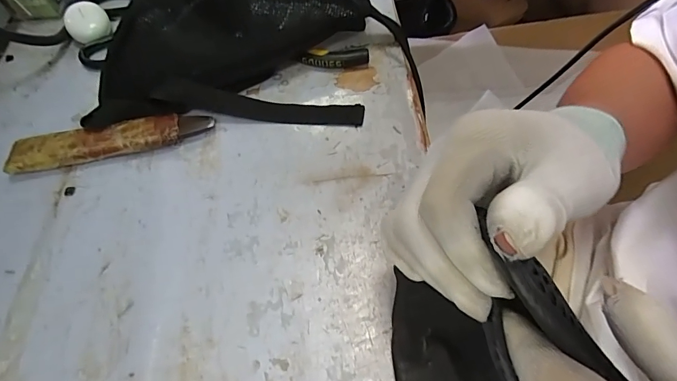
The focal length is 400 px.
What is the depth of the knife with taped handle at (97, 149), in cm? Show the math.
Edges: (6, 160), (215, 123)
Real size ≈ 20.1 cm
Size in the image = √((215 - 6)² + (160 - 123)²) = 212 px
Distance = focal length · real size / size in the image = 400 · 20.1 / 212 = 37.9 cm
